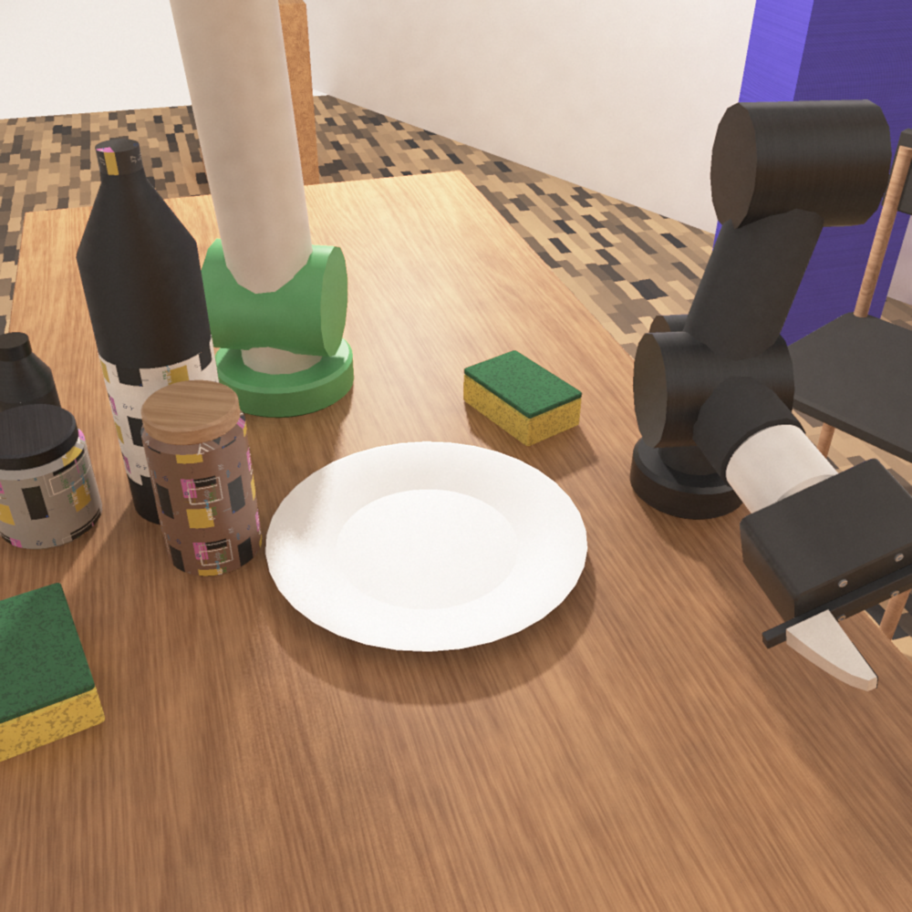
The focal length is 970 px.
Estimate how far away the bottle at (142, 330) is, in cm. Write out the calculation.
True size ≈ 8.5 cm
Opposite edges: (96, 341), (207, 315)
Size in pixels = √((207 − 96)² + (341 − 315)²) = 114 px
Depth = focal length × true size ÷ size in pixels = 970 × 8.5 ÷ 114 = 72.3 cm
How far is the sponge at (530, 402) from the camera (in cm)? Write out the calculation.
True size ≈ 11.7 cm
Opposite edges: (473, 365), (569, 428)
Size in pixels = √((569 − 473)² + (428 − 365)²) = 115 px
Depth = focal length × true size ÷ size in pixels = 970 × 11.7 ÷ 115 = 98.7 cm
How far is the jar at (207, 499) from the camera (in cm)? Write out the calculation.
True size ≈ 15.5 cm
Opposite edges: (183, 381), (222, 574)
Size in pixels = √((222 − 183)² + (574 − 381)²) = 197 px
Depth = focal length × true size ÷ size in pixels = 970 × 15.5 ÷ 197 = 76.3 cm
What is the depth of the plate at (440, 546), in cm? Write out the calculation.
True size ≈ 25.9 cm
Opposite edges: (266, 546), (586, 546)
Size in pixels = 586 − 266 = 320 px
Depth = focal length × true size ÷ size in pixels = 970 × 25.9 ÷ 320 = 78.5 cm
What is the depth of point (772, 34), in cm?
234.2
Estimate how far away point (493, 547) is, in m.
0.800
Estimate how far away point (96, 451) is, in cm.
91.3
